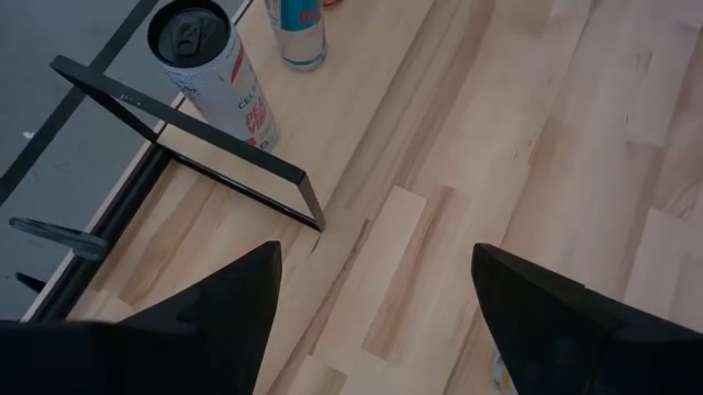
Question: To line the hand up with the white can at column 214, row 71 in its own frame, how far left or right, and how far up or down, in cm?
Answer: 10.3 cm to the left, 5.6 cm up

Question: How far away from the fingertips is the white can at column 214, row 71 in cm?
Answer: About 19.3 cm

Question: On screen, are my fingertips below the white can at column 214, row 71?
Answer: Yes

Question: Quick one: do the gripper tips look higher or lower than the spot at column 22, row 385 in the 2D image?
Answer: Higher

